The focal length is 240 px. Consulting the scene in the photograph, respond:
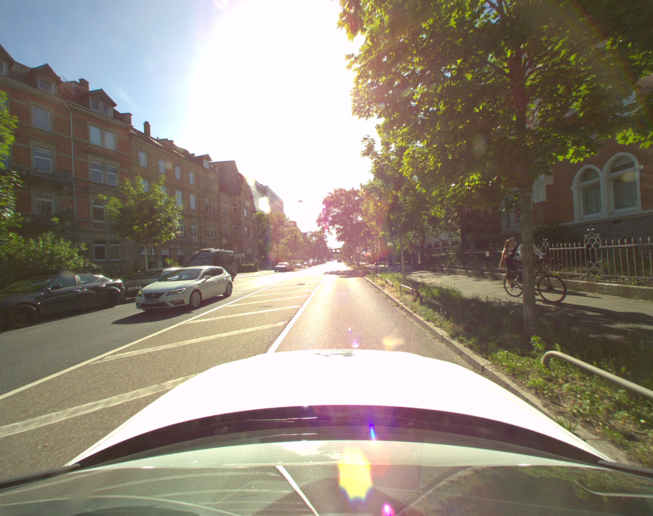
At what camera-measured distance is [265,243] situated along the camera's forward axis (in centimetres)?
6477

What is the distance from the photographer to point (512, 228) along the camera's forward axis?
17884 millimetres

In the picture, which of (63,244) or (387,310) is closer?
(387,310)

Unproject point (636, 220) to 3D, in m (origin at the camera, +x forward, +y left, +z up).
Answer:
(10.46, -13.07, 1.54)

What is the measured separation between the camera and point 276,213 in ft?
215

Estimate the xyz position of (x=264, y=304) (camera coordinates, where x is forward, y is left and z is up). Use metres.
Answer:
(8.13, 2.20, -1.57)

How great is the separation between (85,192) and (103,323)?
2508 cm

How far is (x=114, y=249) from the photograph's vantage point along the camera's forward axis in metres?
25.8

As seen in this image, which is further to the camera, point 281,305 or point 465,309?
point 281,305

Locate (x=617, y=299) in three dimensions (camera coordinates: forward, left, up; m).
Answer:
(5.70, -6.68, -0.98)

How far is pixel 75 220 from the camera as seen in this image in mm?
22113

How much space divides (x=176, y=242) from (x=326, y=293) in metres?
29.4

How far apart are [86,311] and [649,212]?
71.7 ft

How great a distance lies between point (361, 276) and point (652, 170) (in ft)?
49.7

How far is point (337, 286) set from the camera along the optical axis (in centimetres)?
1288

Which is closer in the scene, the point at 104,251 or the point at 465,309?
the point at 465,309

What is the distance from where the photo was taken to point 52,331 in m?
5.86

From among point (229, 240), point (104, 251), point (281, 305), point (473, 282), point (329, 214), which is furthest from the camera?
point (229, 240)

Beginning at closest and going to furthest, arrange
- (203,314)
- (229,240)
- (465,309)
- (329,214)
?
(465,309) → (203,314) → (329,214) → (229,240)

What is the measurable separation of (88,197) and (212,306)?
2554 cm

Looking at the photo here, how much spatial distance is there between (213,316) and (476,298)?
23.1ft

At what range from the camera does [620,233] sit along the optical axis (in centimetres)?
1101

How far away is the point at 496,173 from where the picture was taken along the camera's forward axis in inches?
167
